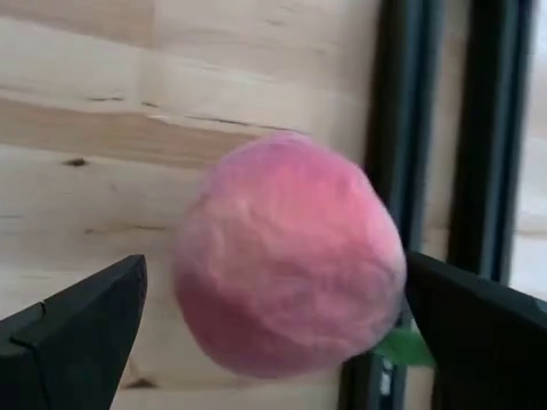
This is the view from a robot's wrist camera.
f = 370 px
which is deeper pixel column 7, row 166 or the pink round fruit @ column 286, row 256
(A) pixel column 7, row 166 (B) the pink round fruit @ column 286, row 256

(A)

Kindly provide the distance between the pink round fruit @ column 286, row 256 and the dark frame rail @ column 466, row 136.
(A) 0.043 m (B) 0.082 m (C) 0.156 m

(C)

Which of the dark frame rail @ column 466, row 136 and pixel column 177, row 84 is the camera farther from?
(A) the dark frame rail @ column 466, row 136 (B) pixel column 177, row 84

(A)

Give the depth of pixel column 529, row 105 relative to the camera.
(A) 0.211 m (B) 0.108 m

(A)

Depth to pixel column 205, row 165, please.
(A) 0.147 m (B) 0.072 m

(A)

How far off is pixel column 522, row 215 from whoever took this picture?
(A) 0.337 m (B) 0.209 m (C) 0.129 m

(B)

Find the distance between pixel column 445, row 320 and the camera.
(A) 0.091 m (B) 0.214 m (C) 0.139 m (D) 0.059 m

(A)

